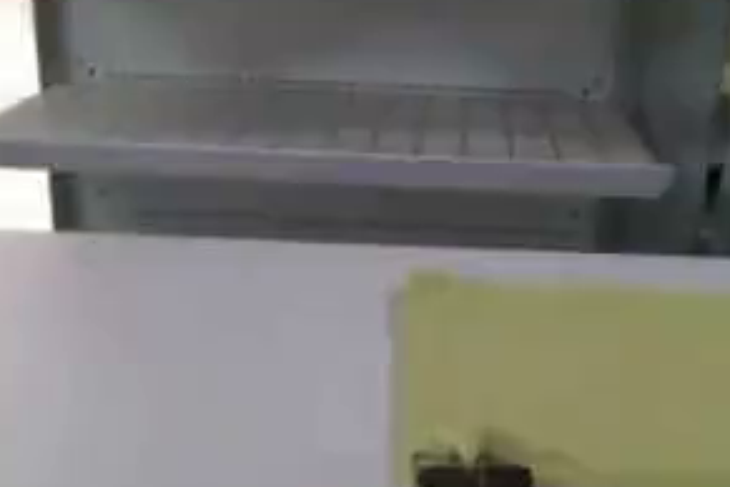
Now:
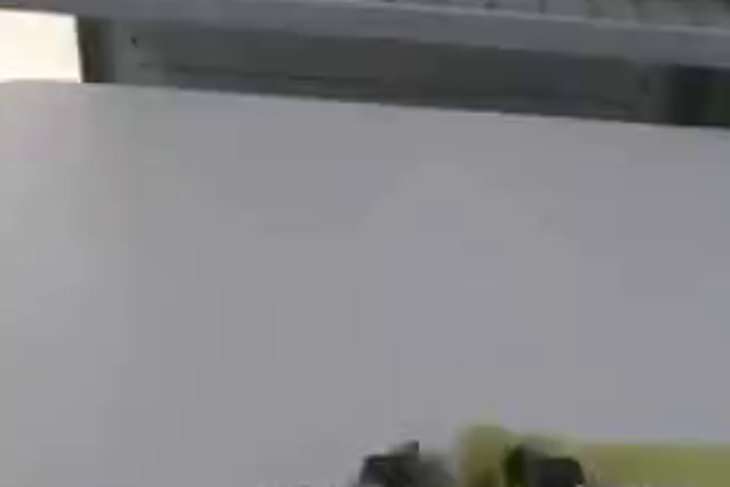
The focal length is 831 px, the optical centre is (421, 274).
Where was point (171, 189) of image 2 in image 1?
[71, 314]
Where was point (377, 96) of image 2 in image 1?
[329, 234]
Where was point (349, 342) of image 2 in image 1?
[190, 432]
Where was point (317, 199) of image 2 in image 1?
[194, 319]
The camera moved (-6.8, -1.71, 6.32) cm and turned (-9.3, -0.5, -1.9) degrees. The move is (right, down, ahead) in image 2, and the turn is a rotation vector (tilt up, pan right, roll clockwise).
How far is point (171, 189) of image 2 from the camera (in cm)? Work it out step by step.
Match in image 1: (71, 314)
Lens distortion: small
Corrected for the turn = (71, 314) rotated by (9.3, 0.5, 1.9) degrees = (78, 167)
Shift in x = 78 − 171 = -93 px
Pixels from centre = 78 − 421 = -343 px
Depth = (focal length × move right − pixels from centre × move ahead) / shift = (831 × (-6.8) − (-343) × 6.32) / (-93) = (-5650.8 − (-2167.76)) / (-93) = -3483.04 / (-93) = 37.5 cm
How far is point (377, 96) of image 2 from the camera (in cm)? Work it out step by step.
Match in image 1: (329, 234)
Lens distortion: small
Corrected for the turn = (329, 234) rotated by (9.3, 0.5, 1.9) degrees = (338, 94)
Shift in x = 338 − 377 = -39 px
Pixels from centre = 338 − 421 = -83 px
Depth = (focal length × move right − pixels from centre × move ahead) / shift = (831 × (-6.8) − (-83) × 6.32) / (-39) = (-5650.8 − (-524.56)) / (-39) = -5126.24 / (-39) = 131.4 cm
